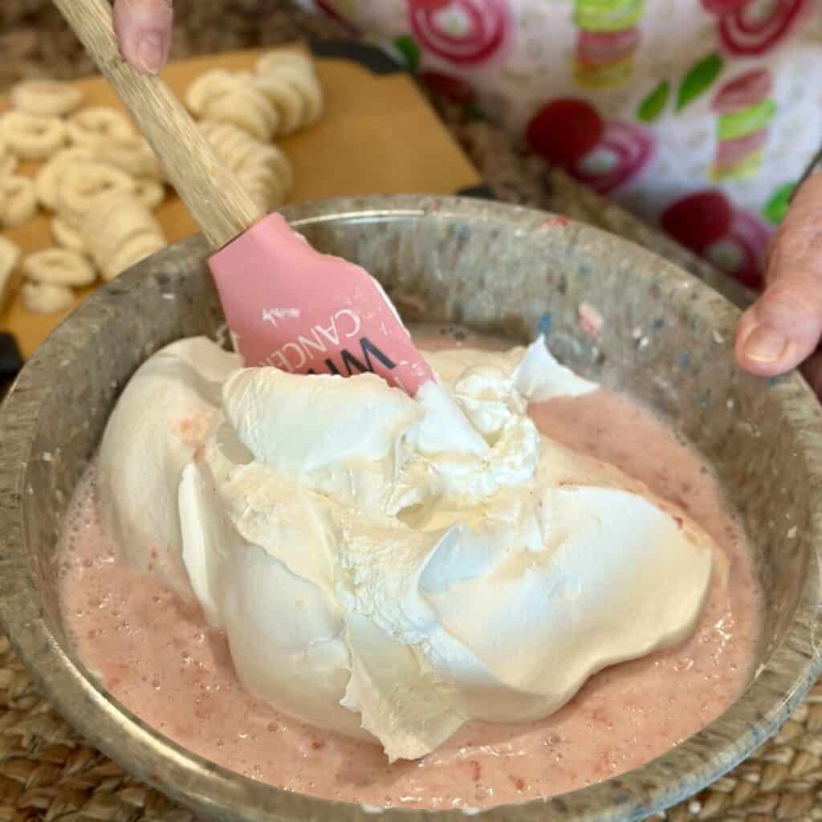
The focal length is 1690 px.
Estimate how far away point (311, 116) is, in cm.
79.1
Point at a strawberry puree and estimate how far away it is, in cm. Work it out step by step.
Pixel: (476, 757)
Endpoints: (106, 688), (757, 634)
Size in the image = sqrt((757 - 106)**2 + (688 - 634)**2) = 653 px
Actual size ~ 19.7 cm
Depth = focal length * actual size / size in the image = 1690 * 19.7 / 653 = 51.0 cm
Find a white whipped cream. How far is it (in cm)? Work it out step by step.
Pixel: (395, 536)
Endpoints: (103, 462), (695, 615)
Size in the image = sqrt((695 - 103)**2 + (615 - 462)**2) = 611 px
Actual size ~ 18.2 cm
Depth = focal length * actual size / size in the image = 1690 * 18.2 / 611 = 50.3 cm
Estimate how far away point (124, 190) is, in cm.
72.0
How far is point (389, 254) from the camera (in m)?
0.623
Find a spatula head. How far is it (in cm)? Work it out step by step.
Pixel: (311, 309)
Endpoints: (213, 254), (433, 378)
Size in the image = sqrt((433 - 213)**2 + (378 - 254)**2) = 253 px
Actual size ~ 8.0 cm
Depth = focal length * actual size / size in the image = 1690 * 8.0 / 253 = 53.4 cm
